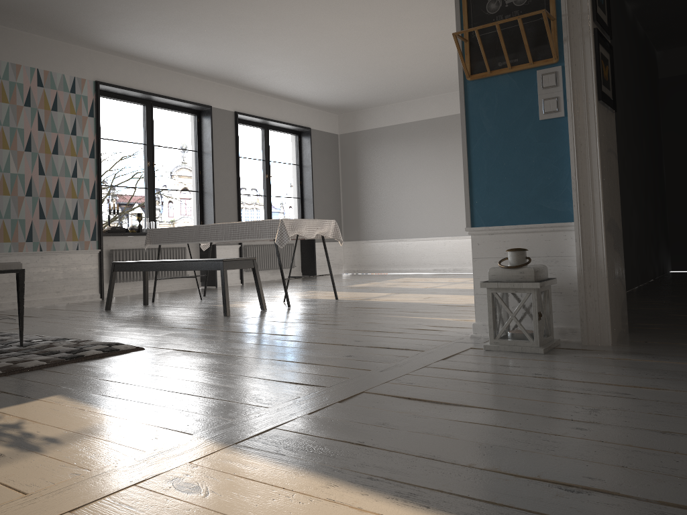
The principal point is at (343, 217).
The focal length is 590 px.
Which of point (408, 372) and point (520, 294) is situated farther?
point (520, 294)

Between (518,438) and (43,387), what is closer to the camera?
(518,438)

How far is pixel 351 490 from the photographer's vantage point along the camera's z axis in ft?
4.20

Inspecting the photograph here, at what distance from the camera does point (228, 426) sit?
178 cm

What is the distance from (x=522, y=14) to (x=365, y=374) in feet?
6.62

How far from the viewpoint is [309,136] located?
10.5 m

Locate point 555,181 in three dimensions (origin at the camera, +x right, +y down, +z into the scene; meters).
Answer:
(1.07, -0.18, 3.00)

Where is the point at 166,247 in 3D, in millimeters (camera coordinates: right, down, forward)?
(-2429, 422, 8126)

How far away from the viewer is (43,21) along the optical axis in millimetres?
6227

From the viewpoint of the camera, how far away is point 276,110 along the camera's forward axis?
980 cm

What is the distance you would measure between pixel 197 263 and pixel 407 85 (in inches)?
216

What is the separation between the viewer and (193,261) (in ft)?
16.4

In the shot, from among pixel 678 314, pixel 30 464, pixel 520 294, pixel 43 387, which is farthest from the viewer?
pixel 678 314

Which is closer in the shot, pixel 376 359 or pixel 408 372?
pixel 408 372

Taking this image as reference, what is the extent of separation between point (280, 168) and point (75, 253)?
1978 inches

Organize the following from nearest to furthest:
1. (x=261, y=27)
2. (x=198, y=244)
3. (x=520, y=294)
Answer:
(x=520, y=294) < (x=261, y=27) < (x=198, y=244)

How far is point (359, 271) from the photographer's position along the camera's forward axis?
1087 centimetres

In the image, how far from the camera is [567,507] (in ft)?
3.79

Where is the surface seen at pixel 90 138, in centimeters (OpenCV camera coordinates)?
(-301, -93, 705)

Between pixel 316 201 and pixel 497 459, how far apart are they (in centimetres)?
919

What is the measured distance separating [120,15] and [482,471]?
607 centimetres

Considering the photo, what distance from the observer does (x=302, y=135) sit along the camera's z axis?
10.5 m

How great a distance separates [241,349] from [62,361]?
866mm
